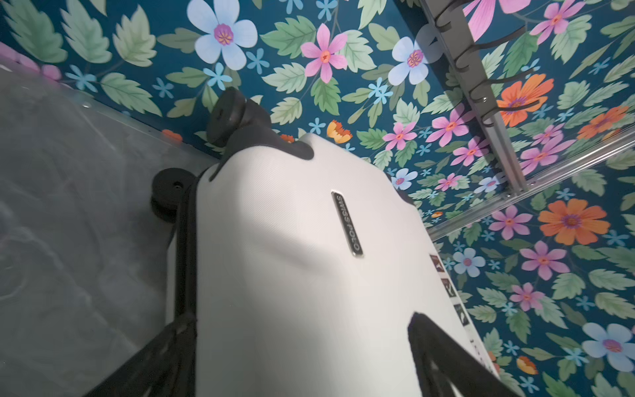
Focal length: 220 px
### Distance from camera to the spot at <528, 158>: does it exceed 300 millimeters?
yes

### Distance from camera to the spot at <160, 94>: does it exceed 610 millimeters?
no

### Distance from camera to the little metal badge located at <346, 223>: does it exceed 88 millimeters?
yes

### Distance from camera to the spot at <308, 93>: does it exceed 900 millimeters?
no

### Distance from camera to the spot at <516, 352>: does it exceed 1000 millimeters?
no

